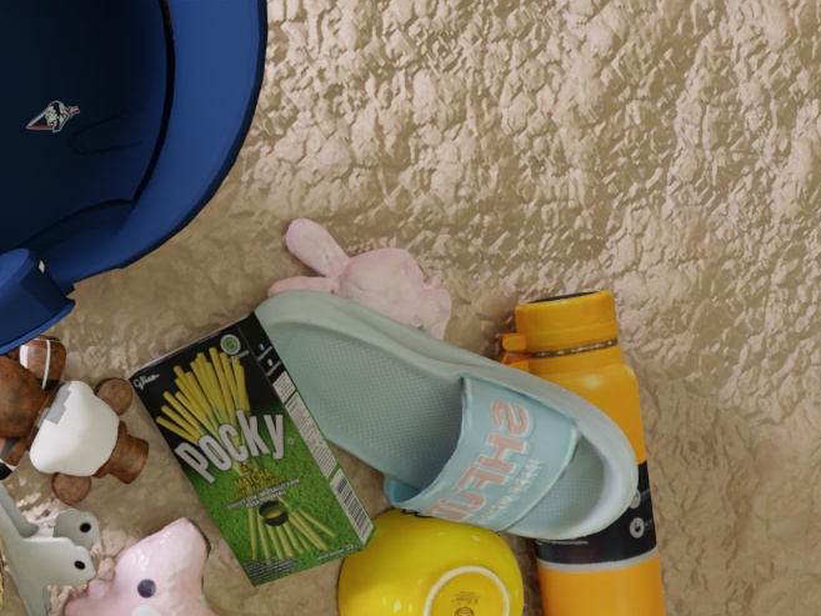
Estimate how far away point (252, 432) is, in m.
0.654
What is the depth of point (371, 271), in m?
0.667
